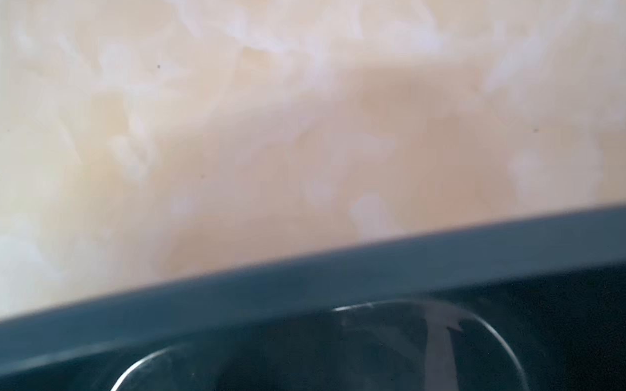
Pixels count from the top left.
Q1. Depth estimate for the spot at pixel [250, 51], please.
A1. 4.2 in.

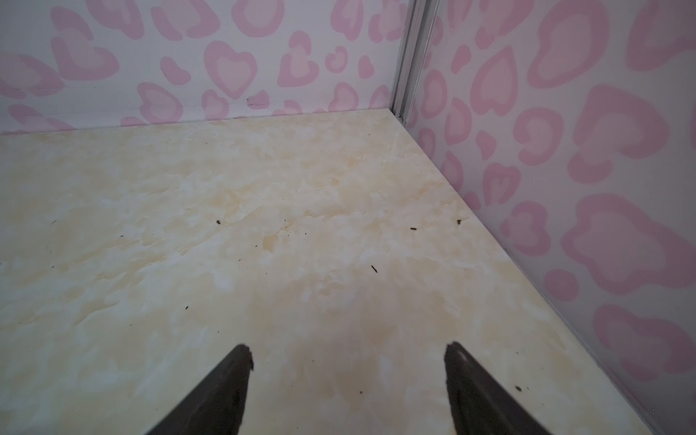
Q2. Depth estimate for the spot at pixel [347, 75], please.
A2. 17.0 in.

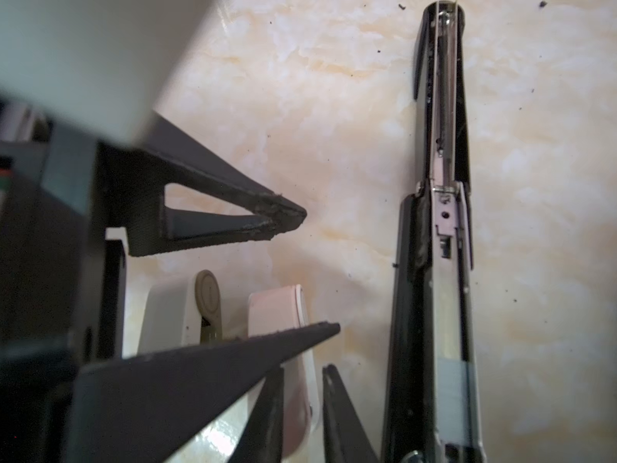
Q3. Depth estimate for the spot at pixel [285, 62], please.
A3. 8.7 in.

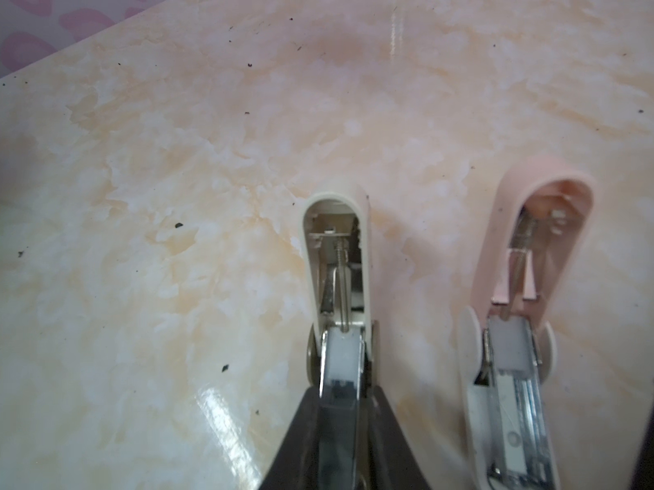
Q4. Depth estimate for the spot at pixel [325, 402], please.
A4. 3.3 in.

